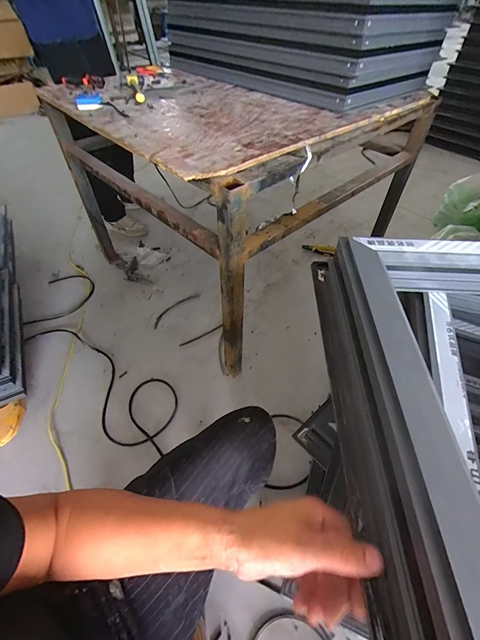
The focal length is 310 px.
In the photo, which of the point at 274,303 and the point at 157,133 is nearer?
the point at 157,133

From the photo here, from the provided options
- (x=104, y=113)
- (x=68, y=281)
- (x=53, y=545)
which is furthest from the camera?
(x=68, y=281)

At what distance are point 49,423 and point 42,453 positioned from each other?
96mm

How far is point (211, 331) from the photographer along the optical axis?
128.4cm

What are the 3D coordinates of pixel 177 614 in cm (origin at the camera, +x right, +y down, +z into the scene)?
(-8.3, 38.9, 40.2)

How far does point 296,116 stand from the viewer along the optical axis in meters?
0.833

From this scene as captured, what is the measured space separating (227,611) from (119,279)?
4.161 feet

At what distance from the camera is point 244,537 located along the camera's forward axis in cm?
25.3

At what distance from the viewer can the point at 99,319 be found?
1.288m

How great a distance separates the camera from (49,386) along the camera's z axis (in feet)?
3.518

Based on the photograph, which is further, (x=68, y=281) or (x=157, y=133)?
(x=68, y=281)

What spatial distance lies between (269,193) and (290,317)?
1.040 metres

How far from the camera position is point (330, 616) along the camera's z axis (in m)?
0.234

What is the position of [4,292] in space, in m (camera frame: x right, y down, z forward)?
(-0.777, -0.090, 1.006)

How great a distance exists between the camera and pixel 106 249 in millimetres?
1481

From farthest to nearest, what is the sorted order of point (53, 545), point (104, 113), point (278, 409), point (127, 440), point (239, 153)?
1. point (278, 409)
2. point (127, 440)
3. point (104, 113)
4. point (239, 153)
5. point (53, 545)

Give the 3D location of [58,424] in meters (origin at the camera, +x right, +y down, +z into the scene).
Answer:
(-0.596, 0.344, 1.002)

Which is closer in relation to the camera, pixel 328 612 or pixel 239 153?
pixel 328 612

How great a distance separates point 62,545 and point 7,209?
60.20 inches

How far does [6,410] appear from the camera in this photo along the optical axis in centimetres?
96.0

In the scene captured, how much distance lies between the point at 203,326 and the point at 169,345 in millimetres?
163

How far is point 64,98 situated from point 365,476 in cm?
130.0

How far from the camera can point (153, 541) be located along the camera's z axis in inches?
11.12
